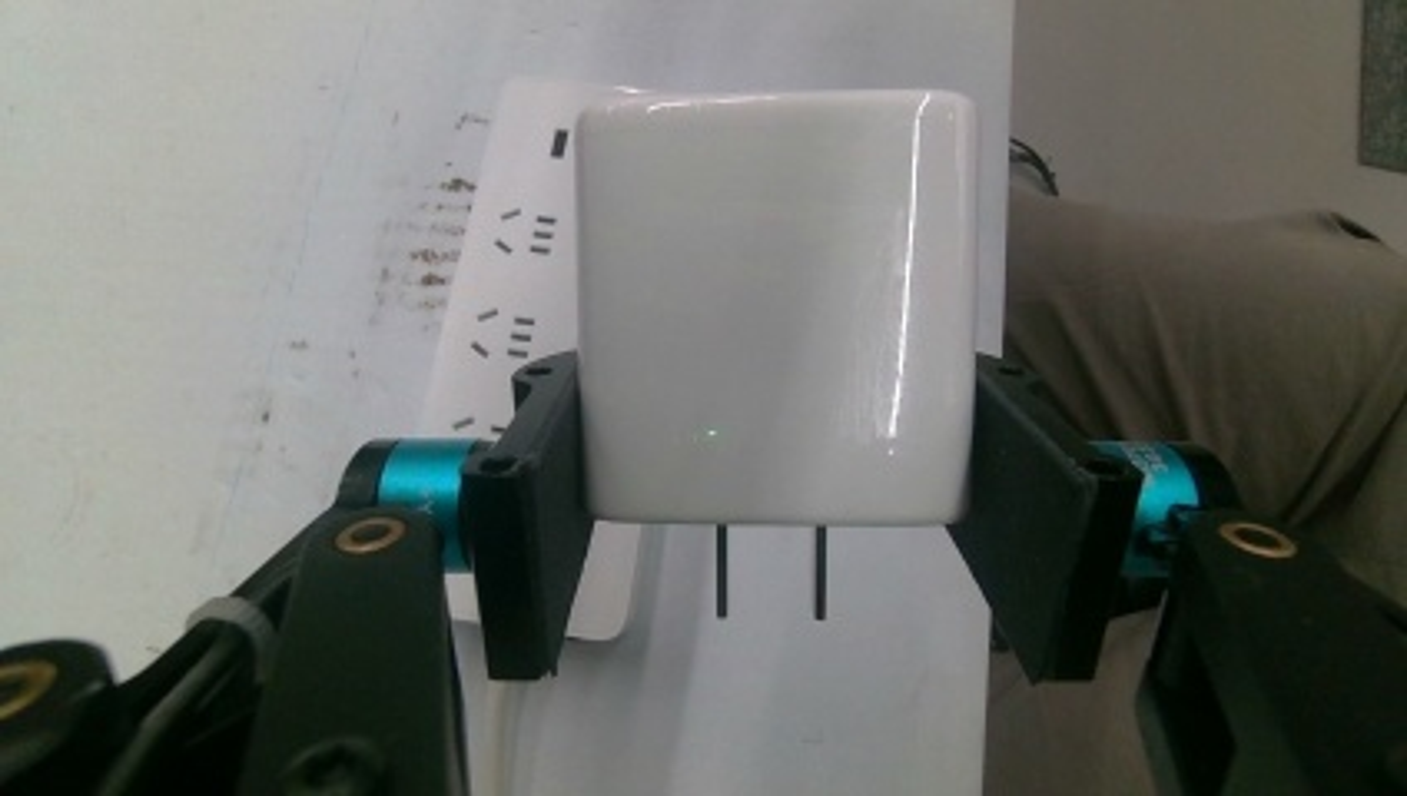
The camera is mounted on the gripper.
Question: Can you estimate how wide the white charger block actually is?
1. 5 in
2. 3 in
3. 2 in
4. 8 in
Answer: 3. 2 in

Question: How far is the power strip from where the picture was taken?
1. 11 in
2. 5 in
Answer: 1. 11 in

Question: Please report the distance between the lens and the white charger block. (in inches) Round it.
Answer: 4 in

